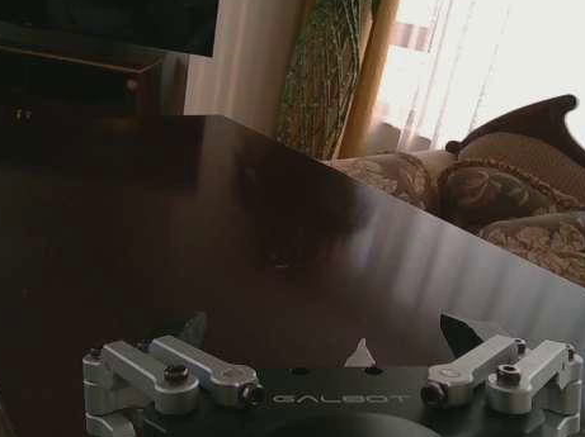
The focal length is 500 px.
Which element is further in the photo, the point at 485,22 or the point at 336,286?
the point at 485,22

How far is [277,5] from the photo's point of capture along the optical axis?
8.794 ft

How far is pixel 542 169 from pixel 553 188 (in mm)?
126

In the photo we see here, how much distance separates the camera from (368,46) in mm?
2565

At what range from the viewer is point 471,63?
229.7 centimetres

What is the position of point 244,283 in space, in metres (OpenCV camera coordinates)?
(-0.035, 0.047, 0.361)

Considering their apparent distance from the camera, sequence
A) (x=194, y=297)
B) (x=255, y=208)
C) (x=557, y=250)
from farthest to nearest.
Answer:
(x=557, y=250) → (x=255, y=208) → (x=194, y=297)

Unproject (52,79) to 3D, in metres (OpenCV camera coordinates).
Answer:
(-1.031, -0.602, 2.130)

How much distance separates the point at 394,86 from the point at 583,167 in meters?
1.343

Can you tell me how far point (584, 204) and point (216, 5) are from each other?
167.3 centimetres

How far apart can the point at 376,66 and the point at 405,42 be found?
0.196m

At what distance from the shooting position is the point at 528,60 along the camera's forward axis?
82.98 inches

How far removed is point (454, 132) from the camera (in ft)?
7.891

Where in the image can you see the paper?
[359,350]

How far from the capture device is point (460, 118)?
2.381m

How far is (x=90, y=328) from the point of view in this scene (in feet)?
0.951

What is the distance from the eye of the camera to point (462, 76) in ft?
7.685
